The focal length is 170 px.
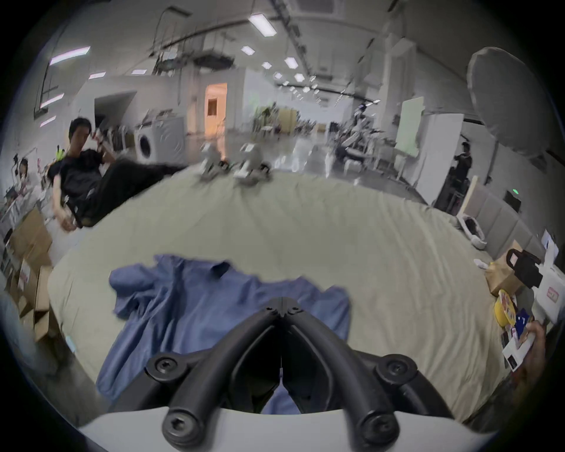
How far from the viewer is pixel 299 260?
1.271 ft

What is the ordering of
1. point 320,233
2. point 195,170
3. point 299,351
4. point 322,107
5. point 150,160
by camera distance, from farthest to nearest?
point 322,107 → point 150,160 → point 195,170 → point 320,233 → point 299,351

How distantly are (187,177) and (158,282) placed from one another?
65.8 centimetres

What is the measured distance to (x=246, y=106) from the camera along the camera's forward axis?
527.0 centimetres

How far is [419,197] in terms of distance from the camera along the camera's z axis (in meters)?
2.51

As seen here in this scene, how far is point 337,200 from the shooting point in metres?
0.69

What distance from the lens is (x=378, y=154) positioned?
3553 mm

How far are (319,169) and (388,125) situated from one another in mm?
3528

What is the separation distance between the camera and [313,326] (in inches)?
2.79

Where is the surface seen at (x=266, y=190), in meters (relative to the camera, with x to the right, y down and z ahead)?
(-0.068, -0.154, 0.686)

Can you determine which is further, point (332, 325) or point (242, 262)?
point (242, 262)

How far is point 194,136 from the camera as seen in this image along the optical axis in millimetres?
5296

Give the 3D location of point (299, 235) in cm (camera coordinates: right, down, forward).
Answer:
(4.8, 2.3, 46.5)

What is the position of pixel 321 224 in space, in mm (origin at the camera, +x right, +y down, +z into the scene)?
(123, -6, 519)

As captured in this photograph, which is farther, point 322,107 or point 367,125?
point 322,107

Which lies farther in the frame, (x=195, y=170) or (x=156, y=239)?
(x=195, y=170)

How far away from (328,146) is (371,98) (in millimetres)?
2968

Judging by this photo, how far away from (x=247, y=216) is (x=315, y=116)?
6695 millimetres

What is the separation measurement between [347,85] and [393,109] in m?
2.16

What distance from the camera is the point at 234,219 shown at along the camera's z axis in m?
0.49

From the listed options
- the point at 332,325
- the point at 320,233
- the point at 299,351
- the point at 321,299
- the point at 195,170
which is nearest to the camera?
the point at 299,351

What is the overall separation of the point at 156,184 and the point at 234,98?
6499 mm

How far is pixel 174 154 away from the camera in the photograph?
6.061ft
